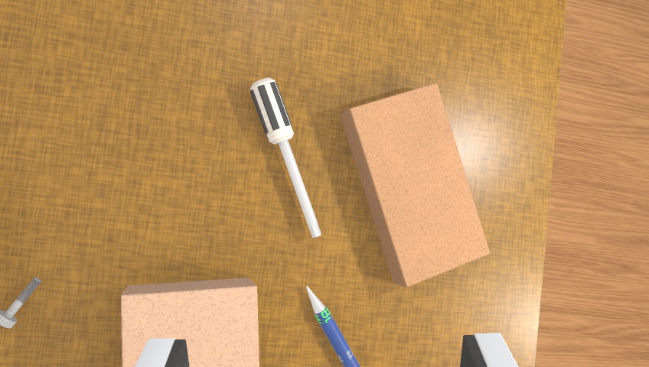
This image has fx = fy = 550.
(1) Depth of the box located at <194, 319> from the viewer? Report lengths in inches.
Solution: 14.8 inches
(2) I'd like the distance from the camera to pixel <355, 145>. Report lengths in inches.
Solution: 17.8 inches
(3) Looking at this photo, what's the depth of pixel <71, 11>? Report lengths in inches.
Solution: 16.3 inches
